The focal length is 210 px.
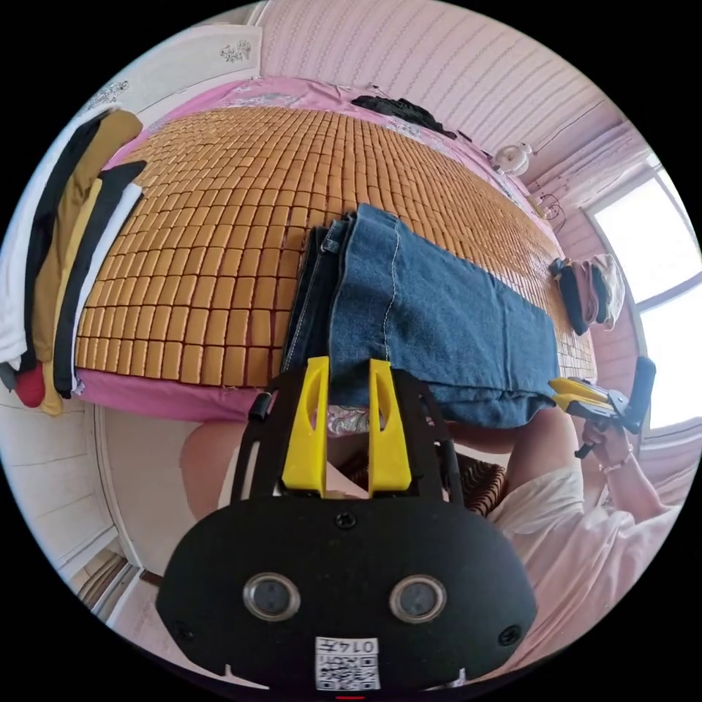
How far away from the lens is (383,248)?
0.204 meters

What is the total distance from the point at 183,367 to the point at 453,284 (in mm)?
338

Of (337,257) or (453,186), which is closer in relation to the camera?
(337,257)

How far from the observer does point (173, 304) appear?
17.3 cm

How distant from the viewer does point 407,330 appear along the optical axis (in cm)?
19.9

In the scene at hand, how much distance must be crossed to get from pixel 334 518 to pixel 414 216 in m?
0.430

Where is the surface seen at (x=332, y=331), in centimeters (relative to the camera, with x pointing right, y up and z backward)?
(-1.7, 2.3, -17.6)

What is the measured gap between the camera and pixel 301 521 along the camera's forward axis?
4.4 centimetres

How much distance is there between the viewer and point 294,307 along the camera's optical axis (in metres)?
0.196

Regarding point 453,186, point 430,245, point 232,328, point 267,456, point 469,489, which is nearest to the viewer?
point 267,456

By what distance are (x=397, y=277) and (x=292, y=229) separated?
0.153m

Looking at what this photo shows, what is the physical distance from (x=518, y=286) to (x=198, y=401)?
682 millimetres

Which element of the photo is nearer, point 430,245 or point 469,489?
point 430,245

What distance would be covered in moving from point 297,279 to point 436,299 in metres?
0.161

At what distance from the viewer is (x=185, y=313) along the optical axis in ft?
0.579

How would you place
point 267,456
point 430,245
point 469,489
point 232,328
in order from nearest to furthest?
point 267,456, point 232,328, point 430,245, point 469,489

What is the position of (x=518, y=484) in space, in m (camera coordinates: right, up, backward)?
(0.345, -0.261, -0.292)

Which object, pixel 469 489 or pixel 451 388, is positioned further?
pixel 469 489

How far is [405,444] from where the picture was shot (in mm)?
73

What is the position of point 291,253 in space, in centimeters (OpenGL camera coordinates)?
(-7.4, 12.7, -22.4)

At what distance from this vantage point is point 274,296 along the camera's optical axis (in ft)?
0.687

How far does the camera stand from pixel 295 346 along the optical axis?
0.598 feet

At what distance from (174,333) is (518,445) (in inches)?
27.95
